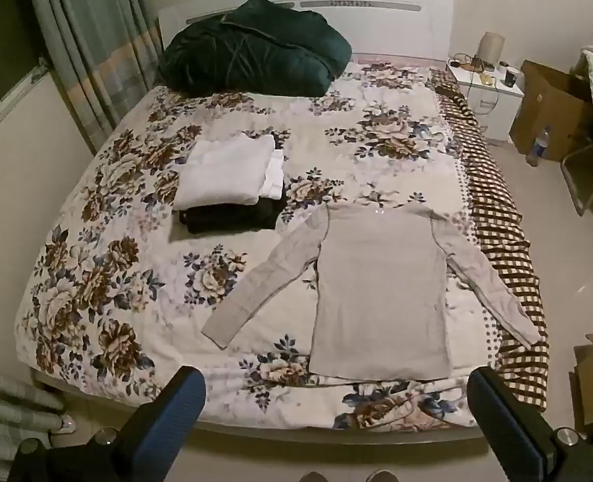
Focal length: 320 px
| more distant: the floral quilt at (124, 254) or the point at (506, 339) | the floral quilt at (124, 254) |
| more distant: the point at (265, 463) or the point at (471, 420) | the point at (265, 463) |
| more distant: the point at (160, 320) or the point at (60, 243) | the point at (60, 243) |
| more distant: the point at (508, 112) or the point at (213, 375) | the point at (508, 112) |
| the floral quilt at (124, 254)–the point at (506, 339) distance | 48.3 inches |
